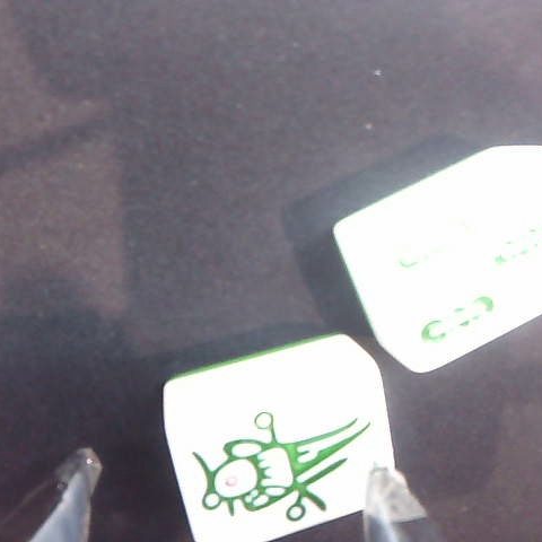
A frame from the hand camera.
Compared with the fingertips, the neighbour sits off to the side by 46 mm to the right.
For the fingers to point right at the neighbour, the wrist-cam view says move up.
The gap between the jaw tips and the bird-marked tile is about 12 mm.
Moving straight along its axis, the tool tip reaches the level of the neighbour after 27 mm.
